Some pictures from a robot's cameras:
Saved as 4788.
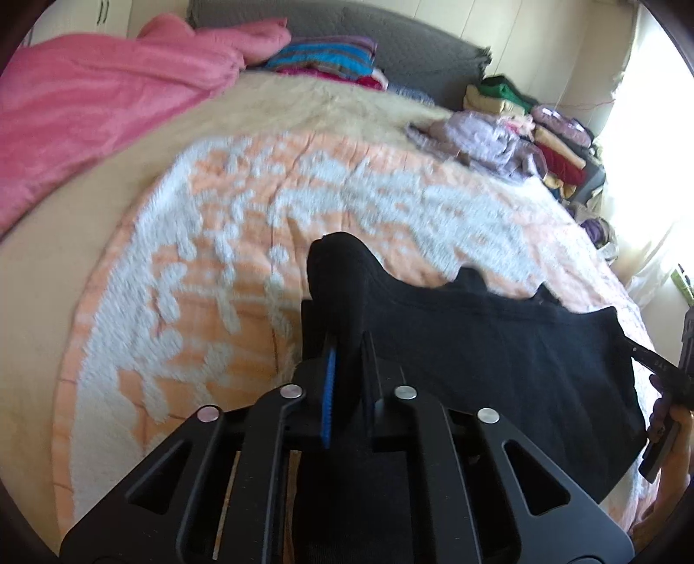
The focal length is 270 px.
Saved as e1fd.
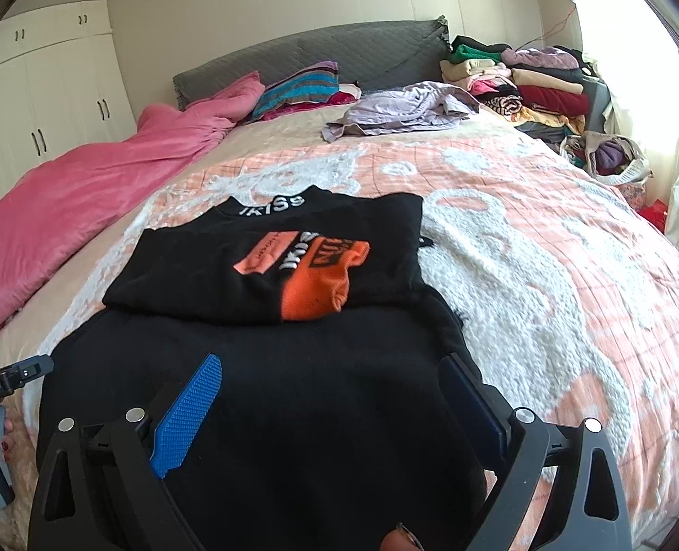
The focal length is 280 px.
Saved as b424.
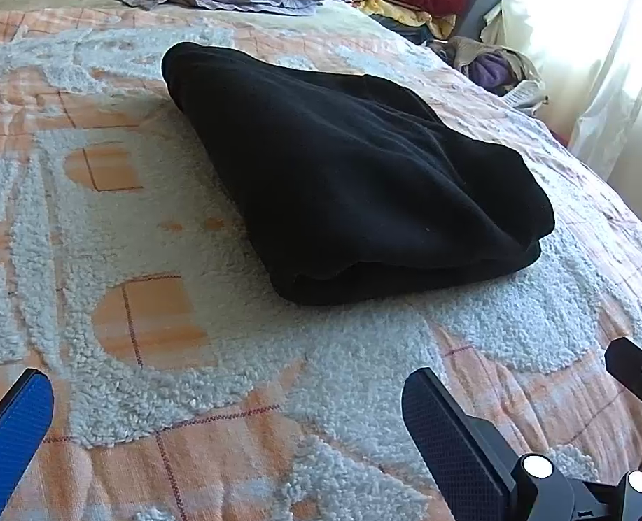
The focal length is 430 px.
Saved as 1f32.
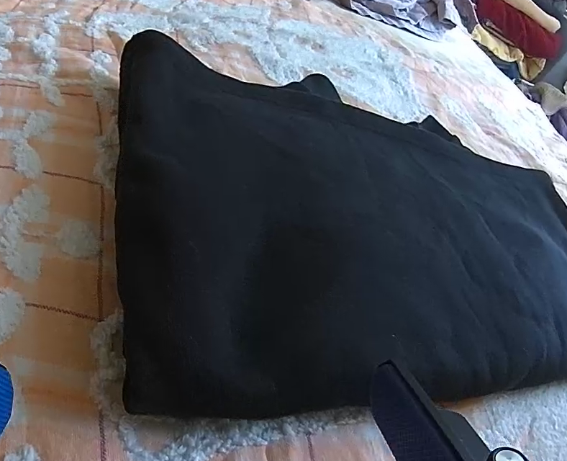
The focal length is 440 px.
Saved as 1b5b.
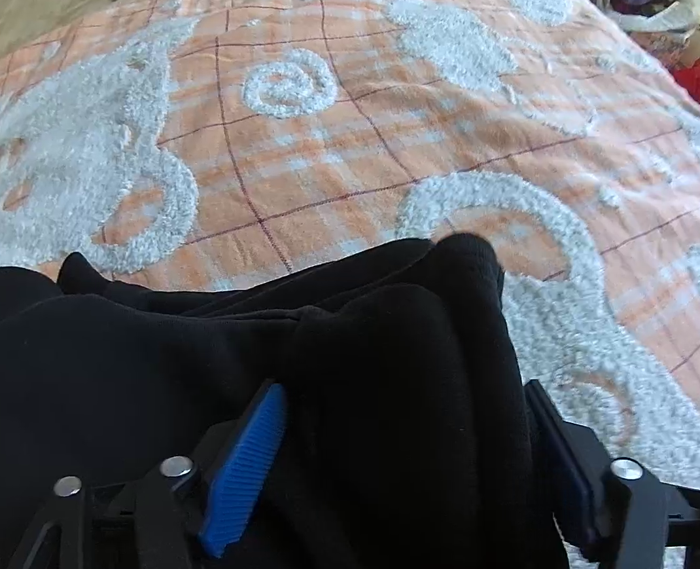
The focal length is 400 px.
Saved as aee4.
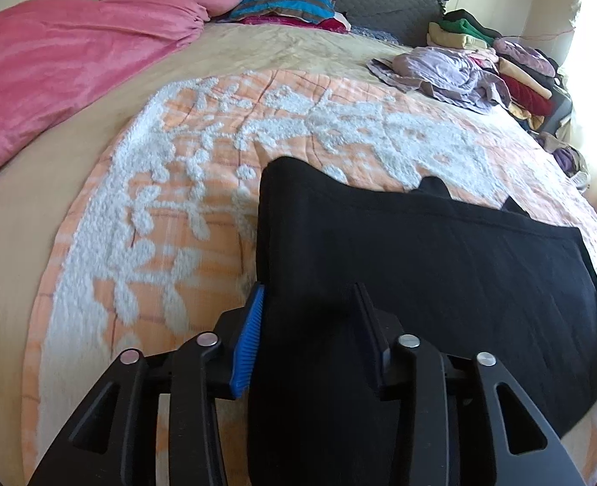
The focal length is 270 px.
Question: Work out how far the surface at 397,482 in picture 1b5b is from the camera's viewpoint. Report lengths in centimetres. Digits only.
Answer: 9.0

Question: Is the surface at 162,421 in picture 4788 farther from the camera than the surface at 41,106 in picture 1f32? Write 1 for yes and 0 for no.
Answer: 0

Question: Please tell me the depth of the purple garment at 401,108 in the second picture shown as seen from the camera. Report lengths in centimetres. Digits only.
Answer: 71.8

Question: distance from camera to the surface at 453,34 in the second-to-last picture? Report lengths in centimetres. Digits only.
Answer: 27.0

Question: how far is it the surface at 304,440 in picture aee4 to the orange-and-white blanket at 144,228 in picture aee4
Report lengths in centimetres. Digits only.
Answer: 16.3

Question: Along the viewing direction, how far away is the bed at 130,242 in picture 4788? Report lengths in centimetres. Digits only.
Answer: 17.3

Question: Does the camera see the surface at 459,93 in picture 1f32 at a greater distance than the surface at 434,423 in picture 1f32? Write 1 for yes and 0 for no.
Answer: 1

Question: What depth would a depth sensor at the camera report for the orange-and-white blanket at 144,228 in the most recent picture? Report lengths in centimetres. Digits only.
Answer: 16.5

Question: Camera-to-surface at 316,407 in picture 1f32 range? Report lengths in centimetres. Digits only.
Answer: 15.7

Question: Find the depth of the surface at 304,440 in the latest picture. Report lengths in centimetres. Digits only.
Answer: 9.2

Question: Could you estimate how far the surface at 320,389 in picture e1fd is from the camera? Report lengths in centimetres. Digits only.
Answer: 15.0

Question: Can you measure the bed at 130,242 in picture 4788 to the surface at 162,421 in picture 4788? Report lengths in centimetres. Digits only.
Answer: 15.4

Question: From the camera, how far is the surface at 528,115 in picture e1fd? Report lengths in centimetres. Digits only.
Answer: 110.8

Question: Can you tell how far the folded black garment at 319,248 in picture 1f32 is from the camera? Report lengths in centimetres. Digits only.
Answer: 19.9

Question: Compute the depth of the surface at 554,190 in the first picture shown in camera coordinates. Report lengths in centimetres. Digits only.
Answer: 130.7

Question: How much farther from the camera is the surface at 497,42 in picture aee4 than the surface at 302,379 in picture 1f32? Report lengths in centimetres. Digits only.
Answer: 79.7

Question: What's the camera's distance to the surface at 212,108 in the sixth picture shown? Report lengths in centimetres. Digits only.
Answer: 28.7

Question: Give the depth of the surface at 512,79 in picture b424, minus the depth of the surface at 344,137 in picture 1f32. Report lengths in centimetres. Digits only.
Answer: 120.4

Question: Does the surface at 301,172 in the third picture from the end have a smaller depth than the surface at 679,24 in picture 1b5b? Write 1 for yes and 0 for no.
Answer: 1

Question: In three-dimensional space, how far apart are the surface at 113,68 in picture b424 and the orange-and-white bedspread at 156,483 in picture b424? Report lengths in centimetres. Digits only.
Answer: 37.8

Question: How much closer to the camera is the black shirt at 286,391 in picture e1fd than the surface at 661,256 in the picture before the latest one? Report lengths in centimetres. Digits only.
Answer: 3.7

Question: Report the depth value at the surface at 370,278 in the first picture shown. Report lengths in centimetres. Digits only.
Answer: 19.0

